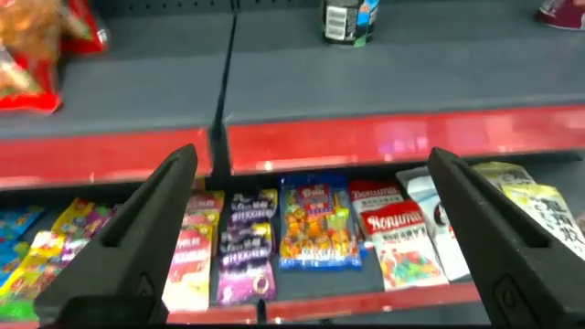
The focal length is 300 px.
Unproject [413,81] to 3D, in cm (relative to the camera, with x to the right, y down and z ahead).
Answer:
(11.9, -8.5, 28.9)

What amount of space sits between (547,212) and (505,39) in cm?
47.3

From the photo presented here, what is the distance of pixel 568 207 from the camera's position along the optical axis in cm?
67.2

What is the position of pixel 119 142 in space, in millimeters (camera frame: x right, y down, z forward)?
(-146, -23, 254)

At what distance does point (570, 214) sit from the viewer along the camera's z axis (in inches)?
25.20

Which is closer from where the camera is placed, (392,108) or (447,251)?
(392,108)

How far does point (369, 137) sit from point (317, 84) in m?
0.078

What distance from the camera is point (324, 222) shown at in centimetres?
61.2

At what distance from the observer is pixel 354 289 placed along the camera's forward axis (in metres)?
0.550

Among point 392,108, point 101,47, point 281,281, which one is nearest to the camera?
point 392,108

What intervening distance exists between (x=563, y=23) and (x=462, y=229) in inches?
17.57

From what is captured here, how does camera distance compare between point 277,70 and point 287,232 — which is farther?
point 287,232

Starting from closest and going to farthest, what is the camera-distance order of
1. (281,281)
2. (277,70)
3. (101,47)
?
1. (277,70)
2. (101,47)
3. (281,281)

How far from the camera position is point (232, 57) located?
34.4 centimetres

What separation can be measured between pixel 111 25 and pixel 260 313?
1.735ft

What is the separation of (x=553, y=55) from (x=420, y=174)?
0.373 metres

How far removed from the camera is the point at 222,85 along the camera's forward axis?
299 mm

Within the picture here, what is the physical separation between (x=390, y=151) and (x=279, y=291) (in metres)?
0.390

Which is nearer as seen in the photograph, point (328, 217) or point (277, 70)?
point (277, 70)

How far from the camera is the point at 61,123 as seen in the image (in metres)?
0.258

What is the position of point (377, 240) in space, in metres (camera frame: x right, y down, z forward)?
(0.169, 0.140, 0.588)

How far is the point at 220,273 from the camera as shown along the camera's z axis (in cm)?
56.0

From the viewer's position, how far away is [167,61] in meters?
0.345
